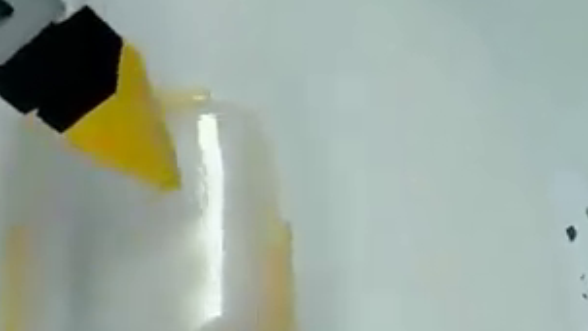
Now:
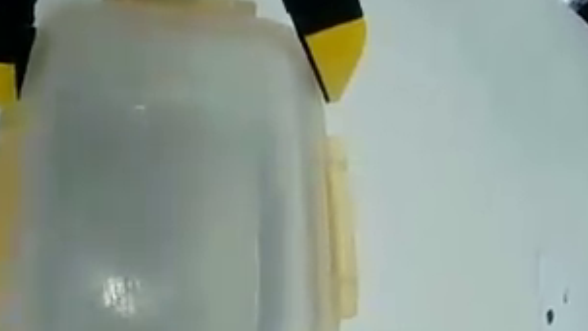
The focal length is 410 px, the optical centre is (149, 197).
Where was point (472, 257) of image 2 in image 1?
[464, 177]
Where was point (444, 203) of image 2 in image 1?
[426, 129]
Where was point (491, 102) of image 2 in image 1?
[476, 29]
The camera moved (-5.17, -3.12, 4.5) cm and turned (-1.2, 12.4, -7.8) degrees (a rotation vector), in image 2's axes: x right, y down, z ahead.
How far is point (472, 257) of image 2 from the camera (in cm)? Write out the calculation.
In image 1: (464, 177)
Lens distortion: too large to triangulate
Depth by eye ≈ 20.0 cm
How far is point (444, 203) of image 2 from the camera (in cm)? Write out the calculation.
In image 1: (426, 129)
Lens distortion: too large to triangulate
Depth by eye ≈ 21.0 cm
